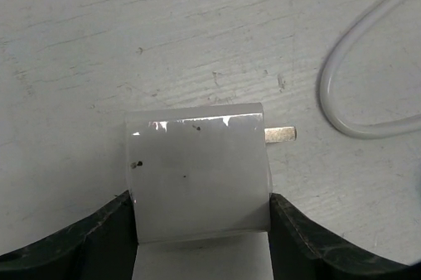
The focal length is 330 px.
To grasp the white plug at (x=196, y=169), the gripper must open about 2.3 inches.
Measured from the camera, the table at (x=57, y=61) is 5.9 inches away.
